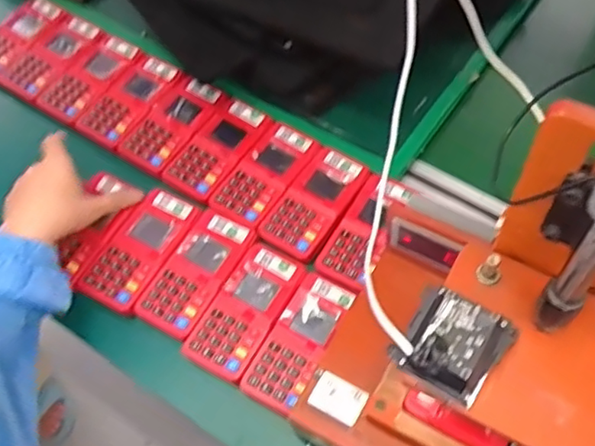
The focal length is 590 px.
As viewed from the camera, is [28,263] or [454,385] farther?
[28,263]

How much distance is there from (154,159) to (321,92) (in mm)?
187

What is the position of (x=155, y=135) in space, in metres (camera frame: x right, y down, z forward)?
(-0.149, -0.093, 0.653)

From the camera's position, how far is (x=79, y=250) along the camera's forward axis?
0.580 meters

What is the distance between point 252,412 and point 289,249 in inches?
5.93

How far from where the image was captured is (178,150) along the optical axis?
25.20 inches

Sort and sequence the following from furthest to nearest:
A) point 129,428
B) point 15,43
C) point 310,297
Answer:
point 129,428, point 15,43, point 310,297

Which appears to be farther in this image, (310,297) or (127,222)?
(127,222)

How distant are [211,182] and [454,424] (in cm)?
34.2

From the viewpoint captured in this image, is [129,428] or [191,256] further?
[129,428]

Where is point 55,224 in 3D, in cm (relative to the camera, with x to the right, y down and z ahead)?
(-20.8, 0.2, 54.1)

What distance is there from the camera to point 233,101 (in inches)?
26.08

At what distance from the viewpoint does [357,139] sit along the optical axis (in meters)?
0.641

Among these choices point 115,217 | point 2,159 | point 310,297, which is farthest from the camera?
point 2,159

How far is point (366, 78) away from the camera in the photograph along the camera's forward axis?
0.603m

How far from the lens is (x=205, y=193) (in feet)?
1.989

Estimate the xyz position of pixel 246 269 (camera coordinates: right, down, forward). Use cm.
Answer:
(-4.6, 4.3, 55.5)

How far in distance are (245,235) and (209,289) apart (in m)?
0.063

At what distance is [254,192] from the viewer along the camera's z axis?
1.982ft

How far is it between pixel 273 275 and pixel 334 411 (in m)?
0.151

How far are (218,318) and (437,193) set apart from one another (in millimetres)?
257

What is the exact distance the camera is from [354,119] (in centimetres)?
63.2

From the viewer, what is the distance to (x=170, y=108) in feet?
2.193
